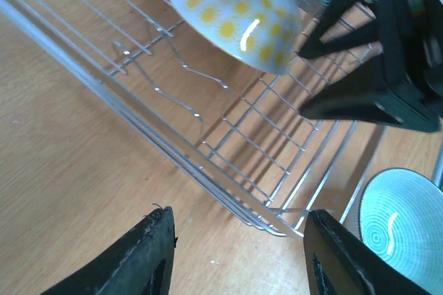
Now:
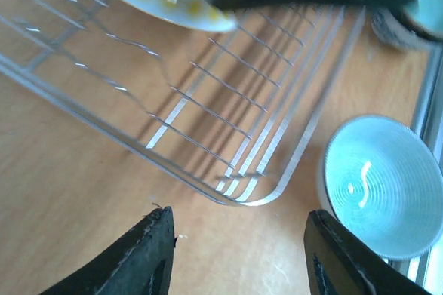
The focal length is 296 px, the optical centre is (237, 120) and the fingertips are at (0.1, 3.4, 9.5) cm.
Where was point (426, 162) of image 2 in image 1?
out of view
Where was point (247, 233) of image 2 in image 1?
[275, 267]
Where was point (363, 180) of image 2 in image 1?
[388, 231]
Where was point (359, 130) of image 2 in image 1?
[389, 182]
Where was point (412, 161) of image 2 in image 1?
[435, 216]
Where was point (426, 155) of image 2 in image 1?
out of view
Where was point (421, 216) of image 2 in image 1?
out of view
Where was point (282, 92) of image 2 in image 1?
[321, 135]
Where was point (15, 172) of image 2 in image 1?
[68, 178]
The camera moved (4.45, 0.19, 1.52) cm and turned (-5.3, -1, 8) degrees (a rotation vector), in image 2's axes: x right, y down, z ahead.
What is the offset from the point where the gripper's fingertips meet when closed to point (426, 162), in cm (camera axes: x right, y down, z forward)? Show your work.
Same point in image 1: out of view, so can't triangulate
Depth ≈ 25.2 cm
Right of the camera = (x - centre x) * depth / focal length = (426 - 237) * 25.2 / 296 = 16.1 cm
Down from the camera = (y - centre y) * depth / focal length = (162 - 120) * 25.2 / 296 = 3.6 cm
Offset = (right, down, depth) - fingertips = (16.1, 3.6, 25.2) - (0.1, 3.4, 9.5) = (16.0, 0.2, 15.7) cm
Between the fingers? no
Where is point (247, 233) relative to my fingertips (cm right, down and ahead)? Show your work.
Same point in image 1: (275, 267)
Lens distortion: small
Without the rotation = (275, 267) rotated by (5.3, 1, -8) degrees = (296, 228)
Shift in x = 296 - 247 = 49 px
Pixels from centre = 296 - 237 = 59 px
Depth = (focal length * move right - pixels from centre * move ahead) / shift = (296 * 4.45 - 59 * 1.52) / 49 = (1317.2 - 89.68) / 49 = 1227.52 / 49 = 25.1 cm
Right of the camera = (x - centre x) * depth / focal length = (247 - 237) * 25.1 / 296 = 0.8 cm
Down from the camera = (y - centre y) * depth / focal length = (233 - 120) * 25.1 / 296 = 9.6 cm
Offset = (right, down, depth) - fingertips = (0.8, 9.6, 25.1) - (0.1, 3.4, 9.5) = (0.7, 6.2, 15.6) cm
Between the fingers? no
